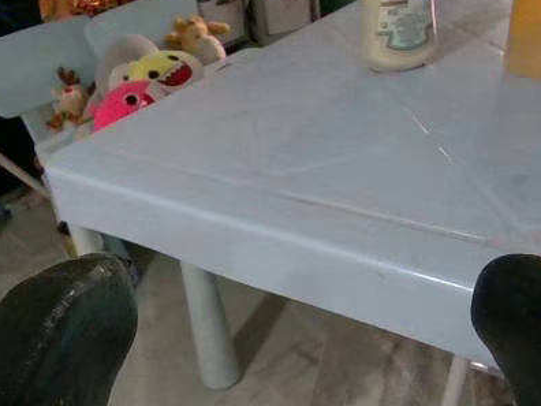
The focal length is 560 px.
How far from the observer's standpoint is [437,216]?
10.81 inches

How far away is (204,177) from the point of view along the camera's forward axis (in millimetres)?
342

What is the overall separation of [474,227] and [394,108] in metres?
0.158

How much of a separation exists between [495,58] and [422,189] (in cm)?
22.4

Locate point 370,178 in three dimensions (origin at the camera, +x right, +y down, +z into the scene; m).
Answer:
(0.056, -0.013, 0.316)

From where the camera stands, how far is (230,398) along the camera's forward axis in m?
1.097

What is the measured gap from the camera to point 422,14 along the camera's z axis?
447 millimetres

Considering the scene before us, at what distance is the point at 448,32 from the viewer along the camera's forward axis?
1.779 ft

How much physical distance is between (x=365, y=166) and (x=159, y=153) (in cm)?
14.1

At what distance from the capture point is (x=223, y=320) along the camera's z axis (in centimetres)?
109.1

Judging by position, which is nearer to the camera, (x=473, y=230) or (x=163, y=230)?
(x=473, y=230)

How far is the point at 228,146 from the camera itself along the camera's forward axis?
0.378 meters

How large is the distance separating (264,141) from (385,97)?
0.344ft

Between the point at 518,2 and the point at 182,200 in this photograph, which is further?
the point at 518,2

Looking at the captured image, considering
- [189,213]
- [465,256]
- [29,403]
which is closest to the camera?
[29,403]

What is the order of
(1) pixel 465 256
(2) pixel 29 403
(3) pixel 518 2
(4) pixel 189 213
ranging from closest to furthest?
(2) pixel 29 403 < (1) pixel 465 256 < (4) pixel 189 213 < (3) pixel 518 2

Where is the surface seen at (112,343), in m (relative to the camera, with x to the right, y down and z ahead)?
(-0.026, 0.023, 0.090)

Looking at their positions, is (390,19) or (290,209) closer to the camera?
(290,209)

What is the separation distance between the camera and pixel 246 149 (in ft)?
1.213

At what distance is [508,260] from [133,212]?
271 millimetres

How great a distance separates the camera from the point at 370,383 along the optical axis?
42.24 inches

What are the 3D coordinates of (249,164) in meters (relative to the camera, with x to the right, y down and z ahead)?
(-0.013, -0.023, 0.350)

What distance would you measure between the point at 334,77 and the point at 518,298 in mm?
402
